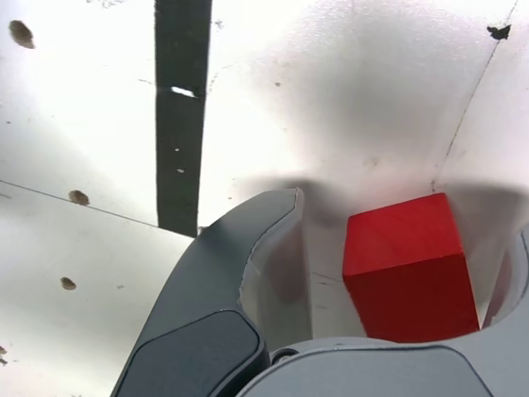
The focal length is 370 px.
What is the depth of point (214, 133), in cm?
14.6
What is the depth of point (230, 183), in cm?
15.8
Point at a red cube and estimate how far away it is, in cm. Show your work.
Pixel: (405, 268)
Edge pixels: (348, 289), (465, 260)
Size in the image = sqrt((465 - 348)^2 + (289 - 260)^2) = 121 px
Actual size: about 4.0 cm
Depth = focal length * actual size / size in the image = 370 * 4.0 / 121 = 12.2 cm
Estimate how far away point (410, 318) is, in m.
0.132
